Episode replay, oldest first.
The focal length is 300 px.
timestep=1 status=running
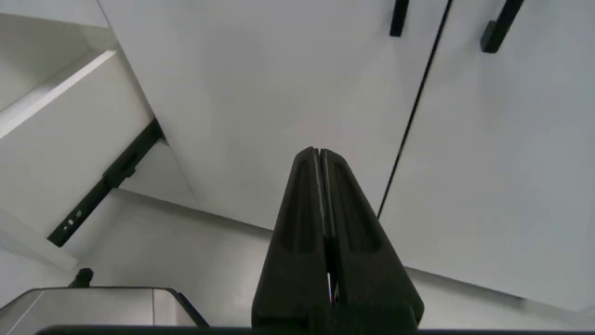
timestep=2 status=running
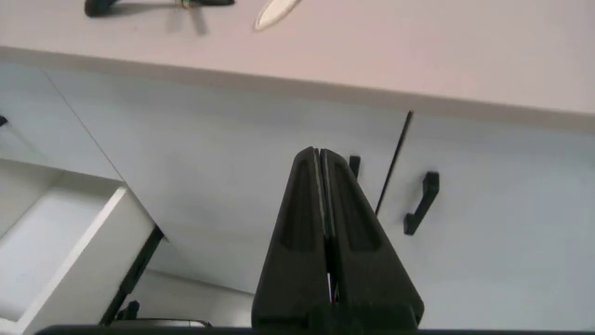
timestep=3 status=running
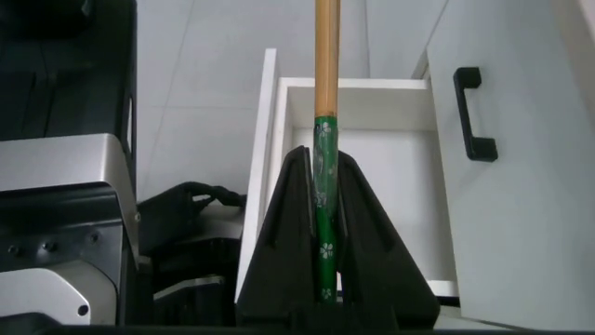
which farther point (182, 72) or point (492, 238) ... point (182, 72)
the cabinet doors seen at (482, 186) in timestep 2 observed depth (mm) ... 311
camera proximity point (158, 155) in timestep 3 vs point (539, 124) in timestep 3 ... point (539, 124) in timestep 3
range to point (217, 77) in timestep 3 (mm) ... 1185
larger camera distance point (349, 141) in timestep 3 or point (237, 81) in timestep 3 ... point (237, 81) in timestep 3
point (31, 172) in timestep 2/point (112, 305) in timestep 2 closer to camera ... point (112, 305) in timestep 2
